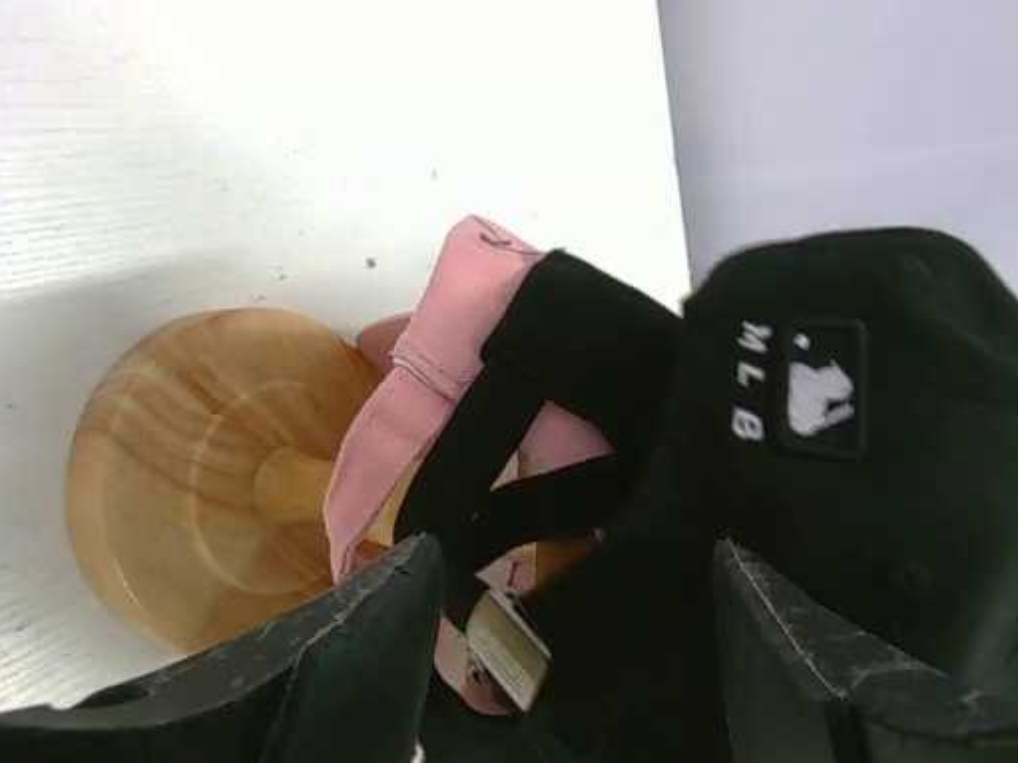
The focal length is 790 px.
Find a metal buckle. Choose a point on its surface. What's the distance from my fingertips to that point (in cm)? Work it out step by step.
Where the fingertips would meet: at (574, 558), depth ≈ 14.9 cm
Metal buckle: at (505, 646), depth ≈ 18.3 cm
Ahead = object depth − fingertip depth = 18.3 − 14.9 = 3.4 cm
Right of the fingertips ≈ -1.8 cm
Down from the fingertips ≈ 2.5 cm
Total distance = √(ahead² + right² + down²) = √(3.4² + (-1.8)² + 2.5²) = 4.6 cm
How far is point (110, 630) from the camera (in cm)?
30.2
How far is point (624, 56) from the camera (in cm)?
61.4
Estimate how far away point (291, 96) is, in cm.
35.8
